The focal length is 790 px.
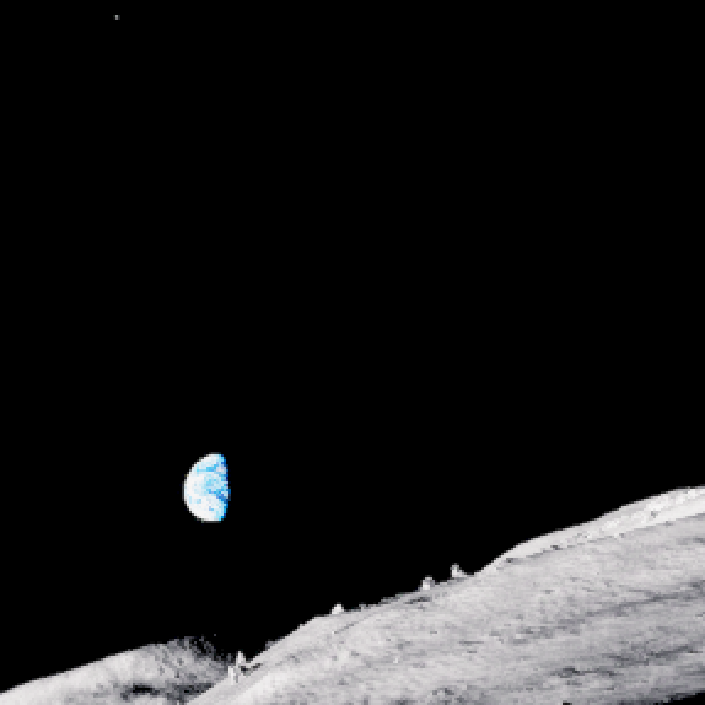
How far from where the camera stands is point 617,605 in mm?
54324

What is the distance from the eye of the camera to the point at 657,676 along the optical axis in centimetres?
3153

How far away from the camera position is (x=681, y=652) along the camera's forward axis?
34.9 metres

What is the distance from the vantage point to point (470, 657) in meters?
55.5

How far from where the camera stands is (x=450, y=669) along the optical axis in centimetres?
5420

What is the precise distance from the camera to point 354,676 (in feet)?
216

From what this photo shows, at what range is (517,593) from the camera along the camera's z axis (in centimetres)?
7122

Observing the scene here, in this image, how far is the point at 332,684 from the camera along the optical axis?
66347 mm

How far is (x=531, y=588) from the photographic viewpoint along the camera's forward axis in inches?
2793
